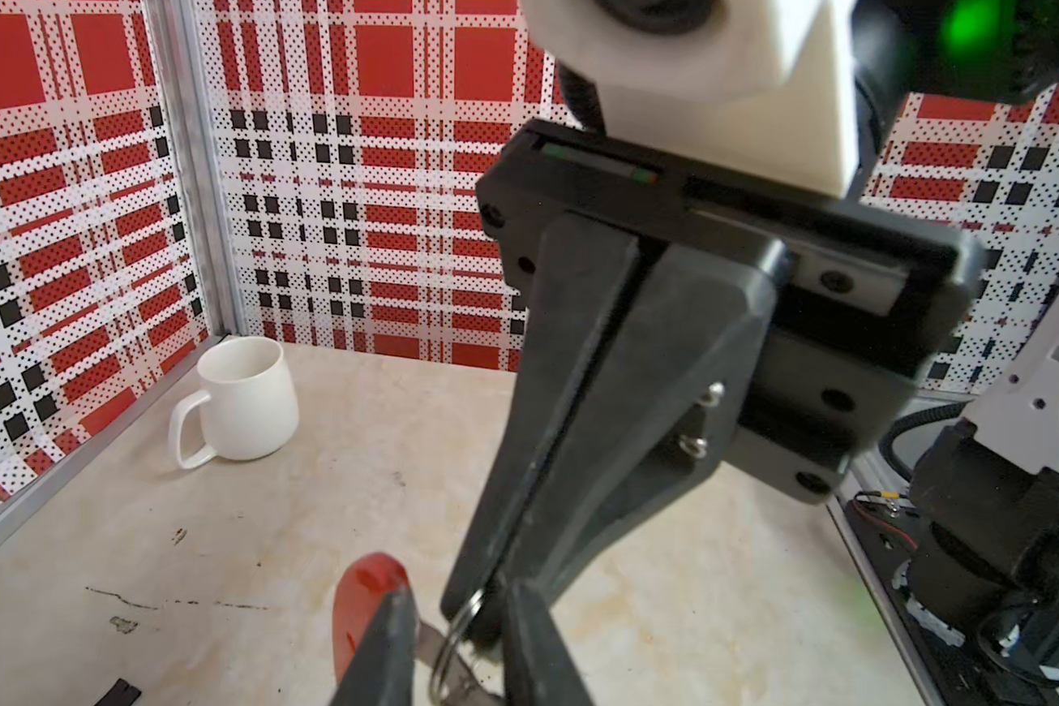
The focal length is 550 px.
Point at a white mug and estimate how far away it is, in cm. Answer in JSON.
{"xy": [248, 403], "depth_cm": 51.7}
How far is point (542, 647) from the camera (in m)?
0.076
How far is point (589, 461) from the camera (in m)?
0.099
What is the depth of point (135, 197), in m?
0.638
